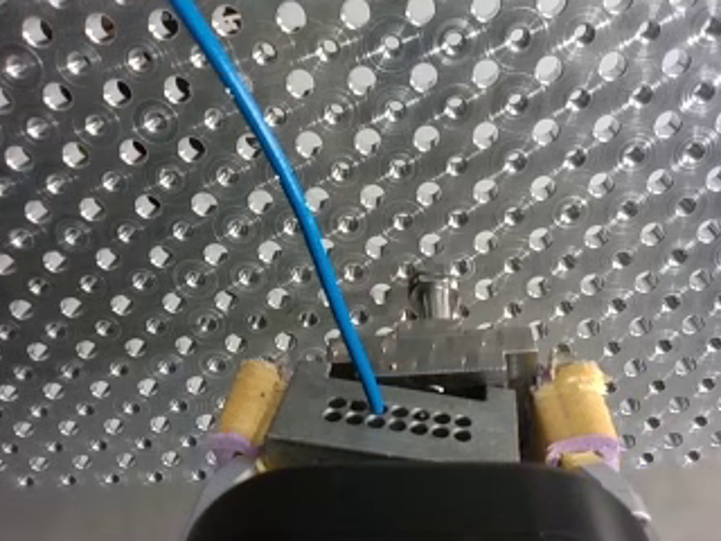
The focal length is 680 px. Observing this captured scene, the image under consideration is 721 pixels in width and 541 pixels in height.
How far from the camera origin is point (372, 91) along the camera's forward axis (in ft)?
0.76

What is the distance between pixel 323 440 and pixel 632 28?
0.17m

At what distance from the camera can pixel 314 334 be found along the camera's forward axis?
283 mm

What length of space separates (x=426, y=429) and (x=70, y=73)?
7.27 inches

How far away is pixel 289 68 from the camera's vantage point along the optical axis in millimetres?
231

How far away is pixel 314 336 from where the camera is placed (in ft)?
0.93

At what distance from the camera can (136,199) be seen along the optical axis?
259mm

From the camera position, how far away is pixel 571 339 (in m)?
0.27

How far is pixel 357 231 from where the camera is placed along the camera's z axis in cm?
25.8

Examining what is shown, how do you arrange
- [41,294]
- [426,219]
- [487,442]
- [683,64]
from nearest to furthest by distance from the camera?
[487,442] → [683,64] → [426,219] → [41,294]

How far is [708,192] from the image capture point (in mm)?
238

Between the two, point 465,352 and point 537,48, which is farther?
point 537,48

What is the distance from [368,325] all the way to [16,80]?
151 mm

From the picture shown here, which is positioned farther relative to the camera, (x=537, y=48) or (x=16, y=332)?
(x=16, y=332)

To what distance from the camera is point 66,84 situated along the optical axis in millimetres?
240

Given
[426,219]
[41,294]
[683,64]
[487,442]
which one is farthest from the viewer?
[41,294]

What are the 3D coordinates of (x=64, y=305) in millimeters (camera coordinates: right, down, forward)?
(-119, 14, 285)

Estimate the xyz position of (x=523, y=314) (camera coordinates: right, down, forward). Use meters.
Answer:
(0.066, 0.018, 0.270)

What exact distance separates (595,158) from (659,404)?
0.390ft

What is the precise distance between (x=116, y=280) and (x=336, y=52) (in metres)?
0.13

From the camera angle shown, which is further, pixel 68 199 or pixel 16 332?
pixel 16 332

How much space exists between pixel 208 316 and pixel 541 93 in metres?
0.16

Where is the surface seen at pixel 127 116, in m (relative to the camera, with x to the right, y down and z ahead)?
(-0.080, -0.053, 0.244)
